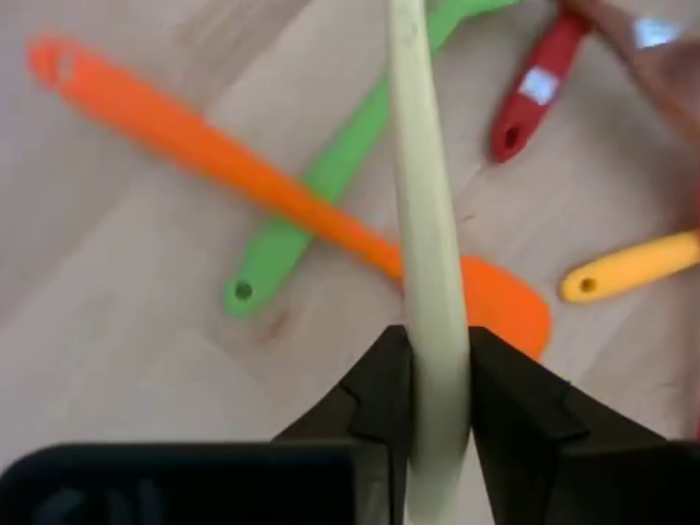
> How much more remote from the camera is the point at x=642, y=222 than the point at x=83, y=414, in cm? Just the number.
2.8
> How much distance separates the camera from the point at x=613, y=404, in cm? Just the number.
19.7
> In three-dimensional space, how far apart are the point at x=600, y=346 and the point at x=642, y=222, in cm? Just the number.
6.0
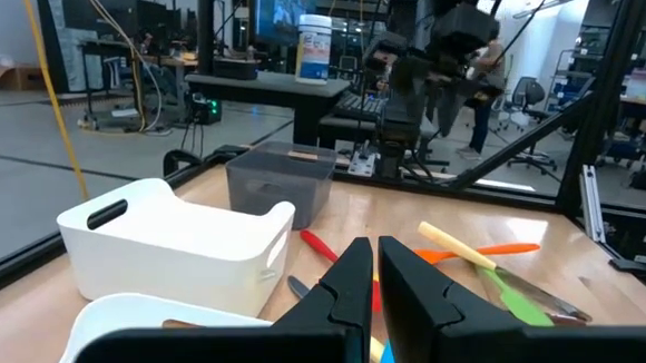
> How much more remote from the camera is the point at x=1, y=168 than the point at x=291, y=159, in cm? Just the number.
212.8
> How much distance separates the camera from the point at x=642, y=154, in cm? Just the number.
396.6
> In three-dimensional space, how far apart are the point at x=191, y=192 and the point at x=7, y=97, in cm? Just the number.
580.0
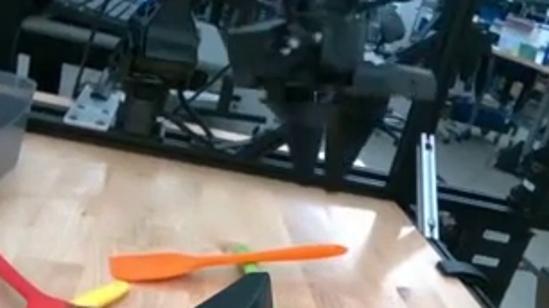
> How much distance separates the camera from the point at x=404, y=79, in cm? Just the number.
39.4
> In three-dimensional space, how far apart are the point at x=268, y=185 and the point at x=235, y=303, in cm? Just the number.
64.4
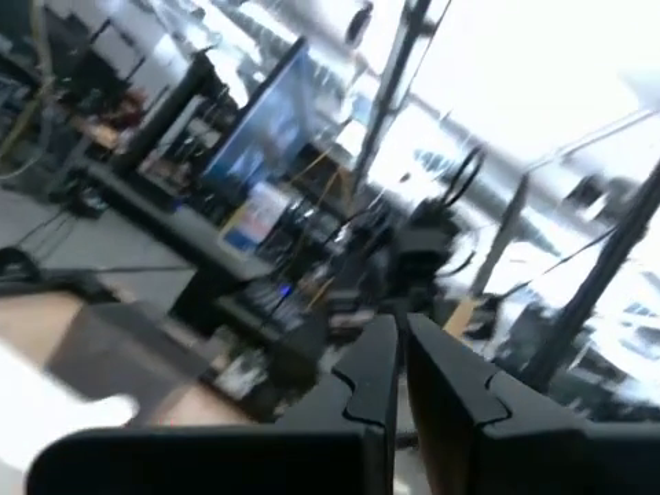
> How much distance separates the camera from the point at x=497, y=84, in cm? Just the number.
360.8
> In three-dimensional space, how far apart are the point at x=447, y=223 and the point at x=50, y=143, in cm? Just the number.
439.6
